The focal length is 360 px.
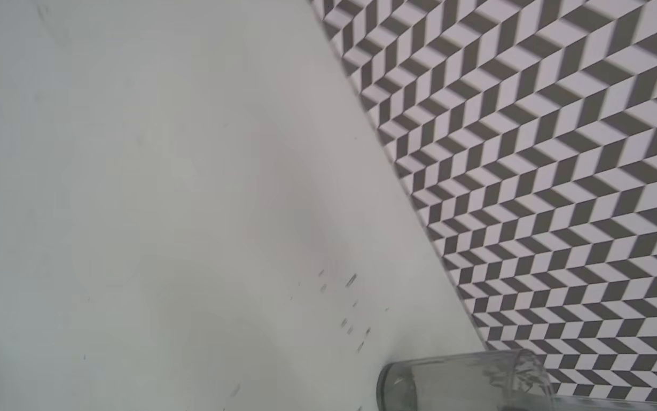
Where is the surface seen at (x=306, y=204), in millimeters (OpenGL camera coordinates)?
(-24, -1, -389)

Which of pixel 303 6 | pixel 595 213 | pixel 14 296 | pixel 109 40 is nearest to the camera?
pixel 14 296

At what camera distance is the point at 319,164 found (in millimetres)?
424

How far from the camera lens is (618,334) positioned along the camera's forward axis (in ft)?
1.565

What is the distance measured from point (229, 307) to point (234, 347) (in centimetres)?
3.1

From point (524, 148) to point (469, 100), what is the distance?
3.25 inches

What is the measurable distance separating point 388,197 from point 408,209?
4.9 centimetres

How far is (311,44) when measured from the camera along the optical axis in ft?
1.557

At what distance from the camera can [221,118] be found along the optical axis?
339mm

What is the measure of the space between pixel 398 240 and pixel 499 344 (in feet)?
0.806

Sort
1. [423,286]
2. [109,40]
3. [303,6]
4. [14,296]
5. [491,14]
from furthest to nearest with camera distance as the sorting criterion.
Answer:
[423,286] → [303,6] → [491,14] → [109,40] → [14,296]

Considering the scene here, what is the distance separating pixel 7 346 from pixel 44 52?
18.6cm

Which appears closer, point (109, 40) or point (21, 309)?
point (21, 309)

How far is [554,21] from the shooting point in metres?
0.360

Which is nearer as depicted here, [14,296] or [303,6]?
[14,296]

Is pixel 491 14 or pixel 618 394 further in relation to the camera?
pixel 618 394

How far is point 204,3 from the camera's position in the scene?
362 millimetres

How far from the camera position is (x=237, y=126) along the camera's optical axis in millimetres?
350

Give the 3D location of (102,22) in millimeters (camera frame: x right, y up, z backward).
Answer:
(-182, 136, -281)

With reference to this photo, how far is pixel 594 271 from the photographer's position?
46.4 cm

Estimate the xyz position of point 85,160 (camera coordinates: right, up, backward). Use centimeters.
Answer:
(-17.3, 3.0, -24.4)

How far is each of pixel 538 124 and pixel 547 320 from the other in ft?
0.890

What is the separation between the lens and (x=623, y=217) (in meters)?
0.418
